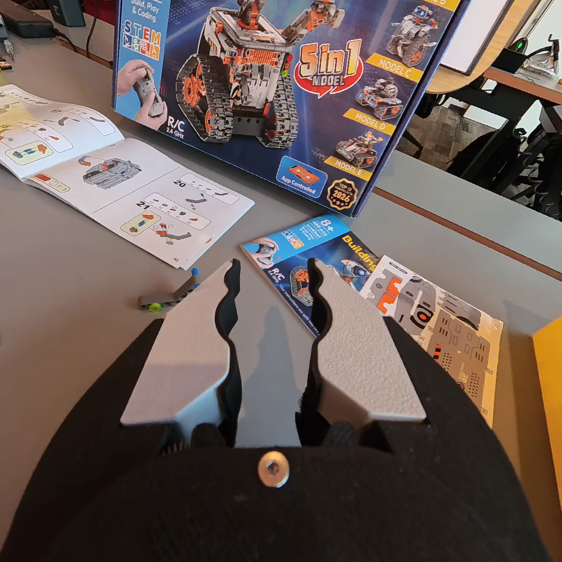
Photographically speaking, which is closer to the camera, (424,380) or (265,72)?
(424,380)

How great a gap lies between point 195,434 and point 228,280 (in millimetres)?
68

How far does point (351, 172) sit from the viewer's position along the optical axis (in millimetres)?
270

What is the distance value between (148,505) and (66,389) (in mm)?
156

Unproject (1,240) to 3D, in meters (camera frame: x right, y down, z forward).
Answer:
(-0.222, -0.032, 0.209)

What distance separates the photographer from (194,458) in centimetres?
5.1

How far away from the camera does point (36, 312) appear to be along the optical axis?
0.181m

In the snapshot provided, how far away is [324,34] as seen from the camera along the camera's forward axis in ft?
0.778

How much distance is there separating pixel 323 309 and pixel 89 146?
1.122 feet

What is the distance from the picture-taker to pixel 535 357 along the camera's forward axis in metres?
0.249

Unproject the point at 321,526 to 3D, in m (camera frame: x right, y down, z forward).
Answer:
(0.007, 0.040, 0.043)

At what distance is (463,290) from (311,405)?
218 mm

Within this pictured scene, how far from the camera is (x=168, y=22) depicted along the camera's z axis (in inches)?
10.68

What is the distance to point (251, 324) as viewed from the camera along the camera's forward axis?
0.687 ft

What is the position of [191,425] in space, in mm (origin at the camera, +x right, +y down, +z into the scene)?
(-22, 35, 64)

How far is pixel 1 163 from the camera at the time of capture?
244 millimetres

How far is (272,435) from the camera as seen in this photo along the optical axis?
0.165 metres

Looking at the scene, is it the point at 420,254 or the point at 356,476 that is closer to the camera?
the point at 356,476

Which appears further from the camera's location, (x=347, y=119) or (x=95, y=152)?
(x=95, y=152)

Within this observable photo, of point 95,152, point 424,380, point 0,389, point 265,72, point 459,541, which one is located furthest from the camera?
point 95,152

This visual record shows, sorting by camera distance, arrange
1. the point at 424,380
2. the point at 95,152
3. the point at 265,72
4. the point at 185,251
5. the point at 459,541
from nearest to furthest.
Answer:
1. the point at 459,541
2. the point at 424,380
3. the point at 185,251
4. the point at 265,72
5. the point at 95,152

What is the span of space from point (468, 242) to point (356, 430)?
14.61 inches

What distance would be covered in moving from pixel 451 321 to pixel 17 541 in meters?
0.293
